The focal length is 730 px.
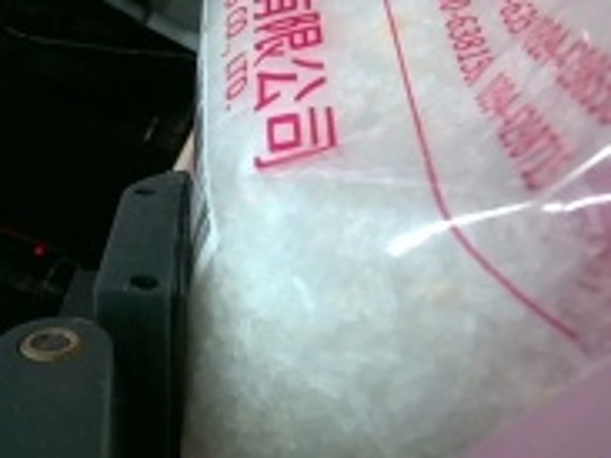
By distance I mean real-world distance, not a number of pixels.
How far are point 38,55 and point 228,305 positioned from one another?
5.767 ft

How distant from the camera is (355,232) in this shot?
6.7cm

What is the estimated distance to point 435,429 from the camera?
63 millimetres

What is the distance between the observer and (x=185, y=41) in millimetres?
1646

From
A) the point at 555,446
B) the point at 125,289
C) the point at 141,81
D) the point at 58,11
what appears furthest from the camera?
the point at 141,81

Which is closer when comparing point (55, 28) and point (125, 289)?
point (125, 289)

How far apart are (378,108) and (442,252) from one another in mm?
19

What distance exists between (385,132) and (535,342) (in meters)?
0.03

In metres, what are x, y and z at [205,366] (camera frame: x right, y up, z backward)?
(-0.011, -0.015, -0.077)

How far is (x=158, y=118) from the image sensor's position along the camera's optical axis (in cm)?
179.6

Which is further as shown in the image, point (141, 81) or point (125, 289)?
point (141, 81)

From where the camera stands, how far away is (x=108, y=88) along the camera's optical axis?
68.96 inches

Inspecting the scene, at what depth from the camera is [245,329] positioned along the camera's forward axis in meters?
0.07

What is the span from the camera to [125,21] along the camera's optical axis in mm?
1678

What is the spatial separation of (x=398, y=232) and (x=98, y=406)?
3.1 centimetres

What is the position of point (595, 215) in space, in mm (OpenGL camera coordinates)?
(22, 1, -59)

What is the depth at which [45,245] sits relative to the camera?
190.3 cm

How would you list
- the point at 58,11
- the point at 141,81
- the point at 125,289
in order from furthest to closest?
the point at 141,81, the point at 58,11, the point at 125,289

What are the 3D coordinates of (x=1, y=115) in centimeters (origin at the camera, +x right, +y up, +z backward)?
(-69.3, 25.9, -159.0)

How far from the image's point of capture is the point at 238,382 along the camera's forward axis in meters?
0.07

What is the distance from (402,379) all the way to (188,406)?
0.03 m

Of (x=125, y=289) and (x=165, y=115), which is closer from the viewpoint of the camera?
(x=125, y=289)
